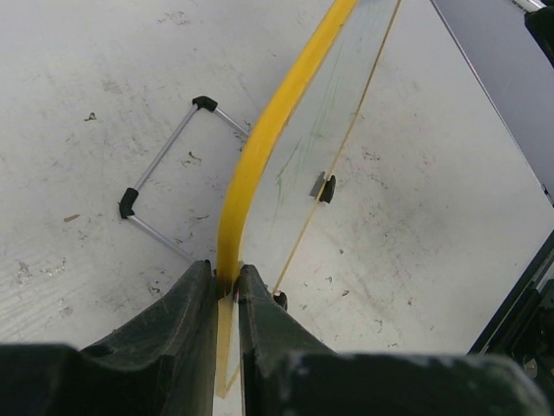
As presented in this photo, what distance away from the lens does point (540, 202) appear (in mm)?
759

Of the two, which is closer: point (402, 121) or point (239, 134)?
point (239, 134)

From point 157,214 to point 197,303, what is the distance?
0.267 meters

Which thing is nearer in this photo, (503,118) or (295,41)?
(295,41)

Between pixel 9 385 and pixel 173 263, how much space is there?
13.07 inches

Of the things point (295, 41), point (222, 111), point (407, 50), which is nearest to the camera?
point (222, 111)

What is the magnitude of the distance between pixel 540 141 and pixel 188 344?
2.926 feet

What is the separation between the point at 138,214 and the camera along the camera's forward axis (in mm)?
349

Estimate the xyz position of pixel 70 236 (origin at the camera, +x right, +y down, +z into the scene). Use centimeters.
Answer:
(-15.9, 2.2, 31.3)

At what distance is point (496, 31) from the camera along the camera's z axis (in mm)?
790

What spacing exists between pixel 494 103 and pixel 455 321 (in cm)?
48.9

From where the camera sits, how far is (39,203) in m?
0.308

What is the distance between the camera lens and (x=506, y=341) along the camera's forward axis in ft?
1.865

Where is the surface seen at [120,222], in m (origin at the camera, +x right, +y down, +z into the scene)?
(-0.129, 0.012, 0.338)

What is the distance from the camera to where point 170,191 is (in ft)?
1.223

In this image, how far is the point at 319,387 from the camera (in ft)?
0.104

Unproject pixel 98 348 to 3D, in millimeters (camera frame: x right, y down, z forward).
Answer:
(-32, 25, 72)

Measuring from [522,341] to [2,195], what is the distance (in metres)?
0.630

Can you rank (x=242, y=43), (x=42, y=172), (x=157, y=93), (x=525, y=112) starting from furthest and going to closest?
(x=525, y=112)
(x=242, y=43)
(x=157, y=93)
(x=42, y=172)

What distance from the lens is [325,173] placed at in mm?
490

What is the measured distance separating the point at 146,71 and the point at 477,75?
67.6 cm

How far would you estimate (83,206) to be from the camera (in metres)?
0.325

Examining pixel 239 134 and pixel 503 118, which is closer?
pixel 239 134
